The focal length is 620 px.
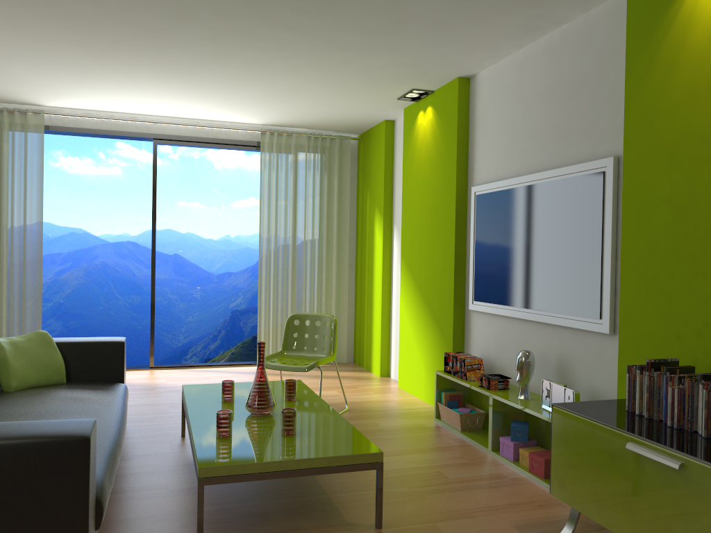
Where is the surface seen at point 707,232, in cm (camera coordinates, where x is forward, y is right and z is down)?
(259, 148, -14)

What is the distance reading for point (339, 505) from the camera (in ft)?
9.91

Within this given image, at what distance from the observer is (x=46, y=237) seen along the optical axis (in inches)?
453

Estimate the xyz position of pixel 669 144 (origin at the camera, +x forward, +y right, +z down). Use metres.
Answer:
(2.79, 1.42, -0.55)

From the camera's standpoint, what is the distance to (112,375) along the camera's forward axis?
13.7 ft

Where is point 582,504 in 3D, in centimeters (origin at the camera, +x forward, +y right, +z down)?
(255, 94, 98)

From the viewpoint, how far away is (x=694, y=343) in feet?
8.66

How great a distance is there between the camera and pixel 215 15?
12.0 ft

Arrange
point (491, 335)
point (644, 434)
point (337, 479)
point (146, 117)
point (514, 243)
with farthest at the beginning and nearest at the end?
point (146, 117) → point (491, 335) → point (514, 243) → point (337, 479) → point (644, 434)

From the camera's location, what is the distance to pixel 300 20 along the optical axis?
12.1ft

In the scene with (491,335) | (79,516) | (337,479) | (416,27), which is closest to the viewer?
(79,516)

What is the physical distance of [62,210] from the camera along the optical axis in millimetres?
11646

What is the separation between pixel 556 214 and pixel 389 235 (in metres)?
2.77

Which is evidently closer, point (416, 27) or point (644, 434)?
point (644, 434)

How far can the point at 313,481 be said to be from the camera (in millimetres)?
3331

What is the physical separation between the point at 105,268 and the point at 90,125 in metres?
6.33

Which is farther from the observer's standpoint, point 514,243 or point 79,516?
point 514,243

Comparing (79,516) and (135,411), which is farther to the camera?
(135,411)

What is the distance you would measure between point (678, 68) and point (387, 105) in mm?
3210

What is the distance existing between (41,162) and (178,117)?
1.39 metres

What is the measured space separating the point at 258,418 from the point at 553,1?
277 cm

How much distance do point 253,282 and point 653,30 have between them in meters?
10.6

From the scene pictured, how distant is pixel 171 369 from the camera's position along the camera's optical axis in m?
6.52
